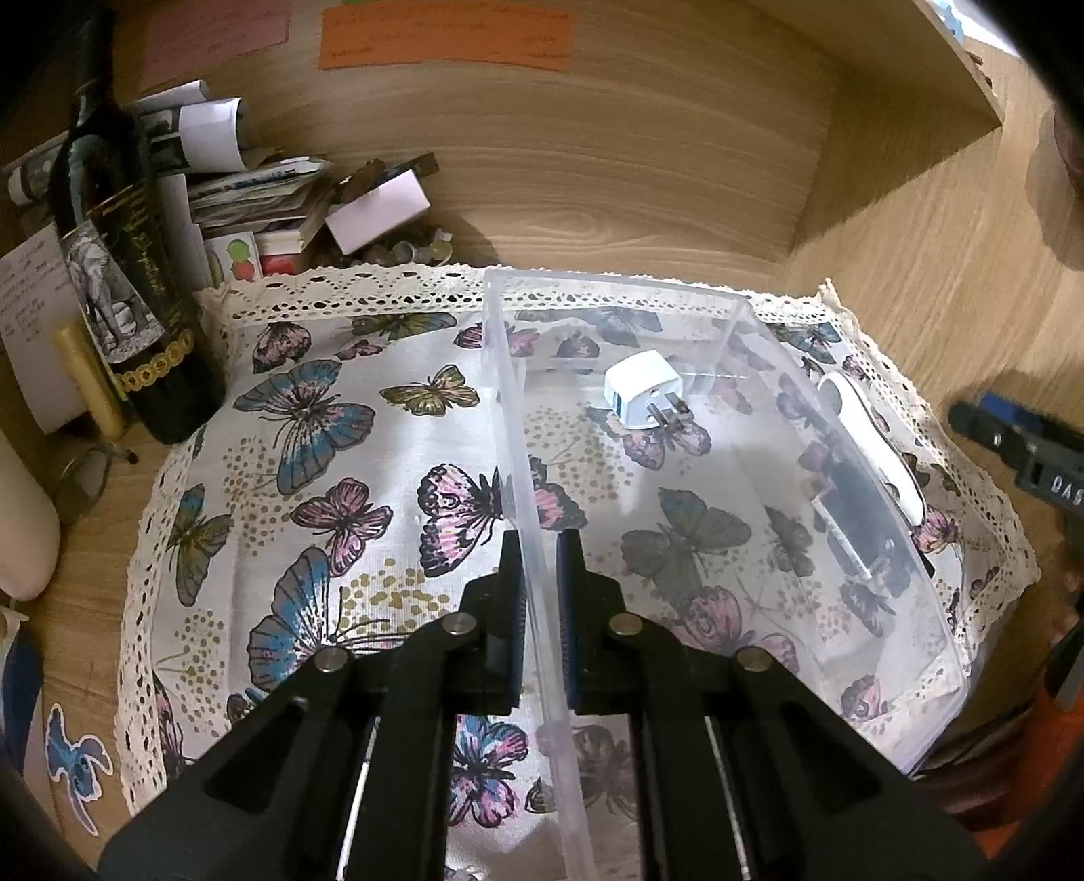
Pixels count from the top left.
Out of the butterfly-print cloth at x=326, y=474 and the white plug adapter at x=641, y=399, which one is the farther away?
the white plug adapter
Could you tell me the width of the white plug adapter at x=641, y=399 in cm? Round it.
4 centimetres
